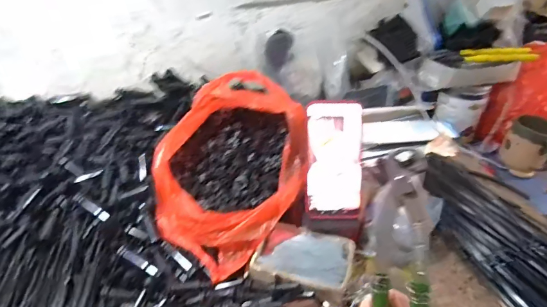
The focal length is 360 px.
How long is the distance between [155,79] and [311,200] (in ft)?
1.486

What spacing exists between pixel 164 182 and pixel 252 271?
17.7 cm

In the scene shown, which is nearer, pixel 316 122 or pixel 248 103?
pixel 316 122

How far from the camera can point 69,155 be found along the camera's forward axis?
651 millimetres

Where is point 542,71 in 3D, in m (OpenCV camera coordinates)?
(0.550, -0.168, 0.742)

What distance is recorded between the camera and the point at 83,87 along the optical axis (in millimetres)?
758

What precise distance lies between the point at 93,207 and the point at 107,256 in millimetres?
95

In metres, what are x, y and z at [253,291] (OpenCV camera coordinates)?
(-0.026, 0.181, 0.478)

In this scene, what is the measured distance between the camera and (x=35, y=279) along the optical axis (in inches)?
18.65

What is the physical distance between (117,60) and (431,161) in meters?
0.649

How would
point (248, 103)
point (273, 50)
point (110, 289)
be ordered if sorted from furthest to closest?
1. point (273, 50)
2. point (248, 103)
3. point (110, 289)

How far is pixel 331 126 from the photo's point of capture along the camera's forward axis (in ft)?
1.667

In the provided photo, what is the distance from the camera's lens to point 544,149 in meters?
0.697

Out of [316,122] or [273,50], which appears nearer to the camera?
[316,122]

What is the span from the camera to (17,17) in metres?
0.650

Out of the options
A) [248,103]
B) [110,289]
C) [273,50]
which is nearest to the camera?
[110,289]

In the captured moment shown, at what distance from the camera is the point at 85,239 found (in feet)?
1.658

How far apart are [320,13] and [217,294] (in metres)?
0.589

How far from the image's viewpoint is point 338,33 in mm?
704

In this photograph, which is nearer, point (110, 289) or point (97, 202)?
point (110, 289)

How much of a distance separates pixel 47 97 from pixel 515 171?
969 millimetres

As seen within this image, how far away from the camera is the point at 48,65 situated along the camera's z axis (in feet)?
2.339

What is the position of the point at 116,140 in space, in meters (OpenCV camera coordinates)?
(-0.298, -0.025, 0.690)
